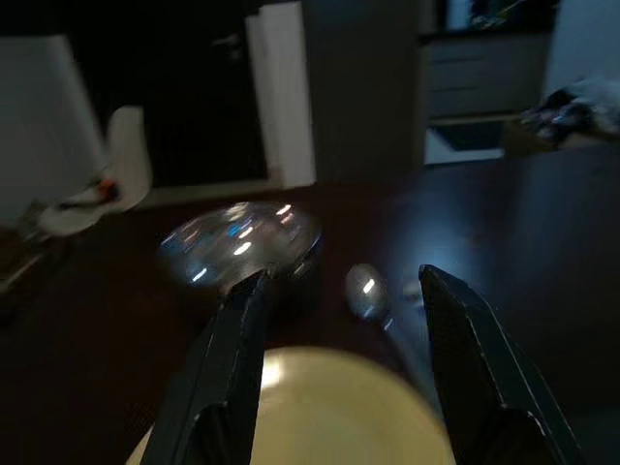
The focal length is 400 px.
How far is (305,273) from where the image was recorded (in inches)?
15.15

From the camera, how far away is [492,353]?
7.4 centimetres

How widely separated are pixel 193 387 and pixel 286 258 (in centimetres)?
32.0

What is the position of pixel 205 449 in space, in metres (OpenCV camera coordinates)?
(-0.018, 0.036, 0.065)

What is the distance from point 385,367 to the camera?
33.1 centimetres

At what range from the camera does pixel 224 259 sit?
396mm

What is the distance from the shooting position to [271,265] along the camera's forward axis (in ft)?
1.265

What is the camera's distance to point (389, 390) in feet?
0.915

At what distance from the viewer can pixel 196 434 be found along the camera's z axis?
0.063 metres

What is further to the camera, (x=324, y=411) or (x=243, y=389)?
(x=324, y=411)

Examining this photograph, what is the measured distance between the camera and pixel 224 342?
79 millimetres

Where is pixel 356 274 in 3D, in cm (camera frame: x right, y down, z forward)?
(4.4, 4.3, 40.4)

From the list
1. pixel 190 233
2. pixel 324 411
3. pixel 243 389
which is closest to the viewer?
pixel 243 389

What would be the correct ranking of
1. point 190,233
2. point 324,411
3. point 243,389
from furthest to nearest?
point 190,233
point 324,411
point 243,389

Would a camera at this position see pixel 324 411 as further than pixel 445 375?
Yes

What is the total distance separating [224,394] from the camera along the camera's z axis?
0.068 metres

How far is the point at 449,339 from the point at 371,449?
20.2 cm

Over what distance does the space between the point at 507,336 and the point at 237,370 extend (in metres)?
0.053

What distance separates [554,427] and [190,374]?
0.062m

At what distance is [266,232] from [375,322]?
0.152 metres

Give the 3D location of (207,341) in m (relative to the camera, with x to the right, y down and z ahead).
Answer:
(-0.022, 0.023, 0.081)

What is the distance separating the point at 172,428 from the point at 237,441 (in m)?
0.014
